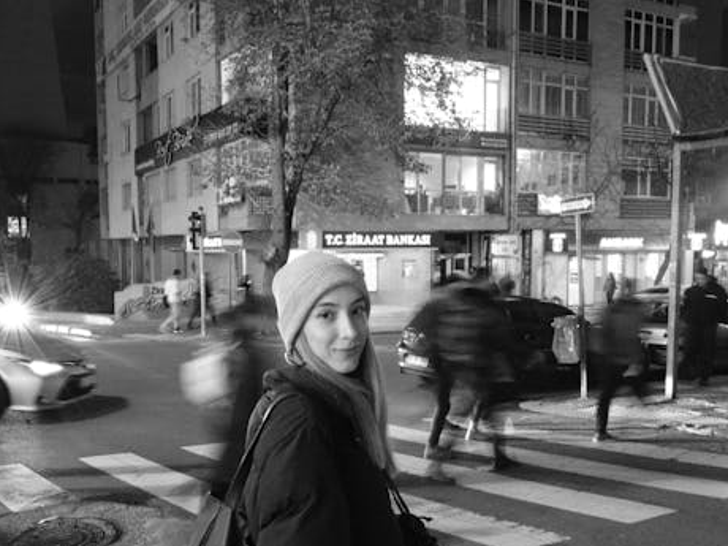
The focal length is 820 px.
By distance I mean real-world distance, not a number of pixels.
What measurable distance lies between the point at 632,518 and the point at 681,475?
1722 millimetres

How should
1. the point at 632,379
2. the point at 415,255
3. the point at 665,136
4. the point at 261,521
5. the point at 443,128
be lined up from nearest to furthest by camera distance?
the point at 261,521
the point at 632,379
the point at 443,128
the point at 415,255
the point at 665,136

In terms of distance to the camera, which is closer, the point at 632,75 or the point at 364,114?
the point at 364,114

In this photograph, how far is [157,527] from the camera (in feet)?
20.0

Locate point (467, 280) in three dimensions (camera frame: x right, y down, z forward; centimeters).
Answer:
(105, 9, 846)

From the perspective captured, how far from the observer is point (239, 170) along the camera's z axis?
25086 mm

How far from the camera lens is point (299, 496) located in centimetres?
172

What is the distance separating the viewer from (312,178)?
24.2m

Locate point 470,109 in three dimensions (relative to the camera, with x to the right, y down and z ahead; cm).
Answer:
(430, -659, 3405)

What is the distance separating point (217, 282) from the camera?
34.1 metres

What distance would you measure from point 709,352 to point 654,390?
3.99ft

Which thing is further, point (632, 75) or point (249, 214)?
point (632, 75)

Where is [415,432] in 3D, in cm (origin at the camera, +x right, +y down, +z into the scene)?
(63, 197, 1004)

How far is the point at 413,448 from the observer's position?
9.09 m

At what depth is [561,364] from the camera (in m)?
15.5

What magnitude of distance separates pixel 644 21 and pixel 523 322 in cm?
2997

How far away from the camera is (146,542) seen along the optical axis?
576 centimetres

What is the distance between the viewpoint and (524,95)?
1413 inches

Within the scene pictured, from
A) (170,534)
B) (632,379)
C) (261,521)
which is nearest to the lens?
(261,521)

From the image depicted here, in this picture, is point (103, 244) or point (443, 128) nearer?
point (443, 128)

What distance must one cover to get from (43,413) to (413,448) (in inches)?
200

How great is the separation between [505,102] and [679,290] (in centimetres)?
2424

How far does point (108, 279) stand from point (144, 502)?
35147 millimetres
